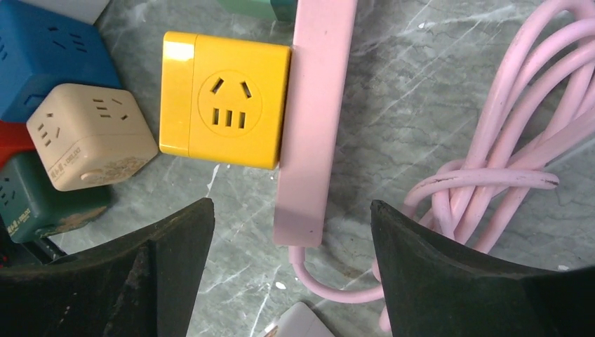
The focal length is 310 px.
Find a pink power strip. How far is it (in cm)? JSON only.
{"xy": [325, 17], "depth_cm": 13.5}
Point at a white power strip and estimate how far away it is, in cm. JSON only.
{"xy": [298, 323], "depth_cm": 19.8}
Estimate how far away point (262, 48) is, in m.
0.135
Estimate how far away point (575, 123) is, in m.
0.133
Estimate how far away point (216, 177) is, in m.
0.232
